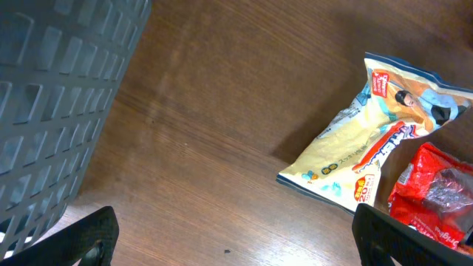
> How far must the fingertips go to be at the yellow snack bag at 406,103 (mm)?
Approximately 228 mm
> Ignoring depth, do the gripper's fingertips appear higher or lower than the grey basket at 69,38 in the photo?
Lower
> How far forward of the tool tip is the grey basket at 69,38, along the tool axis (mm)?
Approximately 99 mm
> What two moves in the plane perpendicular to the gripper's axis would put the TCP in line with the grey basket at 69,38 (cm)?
Left by 11.0 cm, then up by 6.0 cm
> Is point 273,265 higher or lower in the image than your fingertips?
Lower
